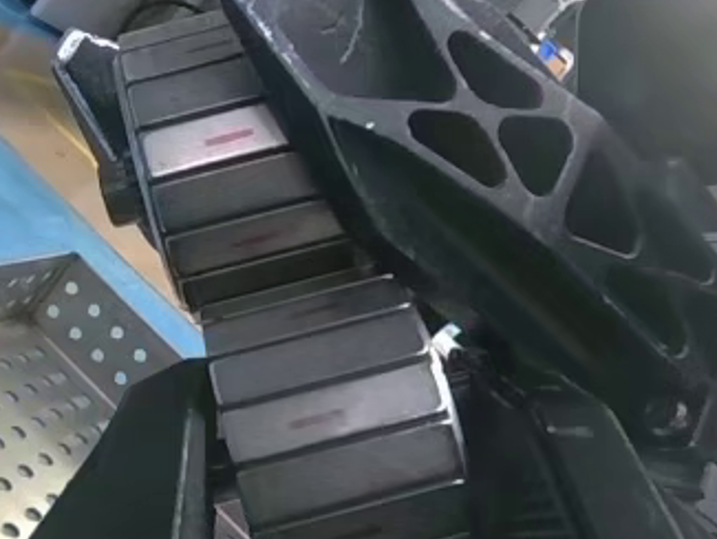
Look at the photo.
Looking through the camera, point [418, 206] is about 3.9 inches away.
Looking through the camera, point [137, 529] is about 2.5 inches away.
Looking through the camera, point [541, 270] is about 3.7 inches away.
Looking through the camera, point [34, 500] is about 11.2 inches away.
